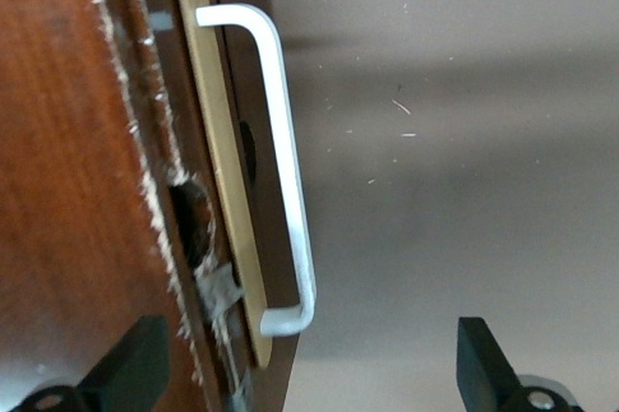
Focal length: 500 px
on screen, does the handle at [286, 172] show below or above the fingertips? Above
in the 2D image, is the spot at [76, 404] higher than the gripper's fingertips No
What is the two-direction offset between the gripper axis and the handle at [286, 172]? Left: 14 mm, then up: 47 mm
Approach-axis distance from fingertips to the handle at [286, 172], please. 61 mm
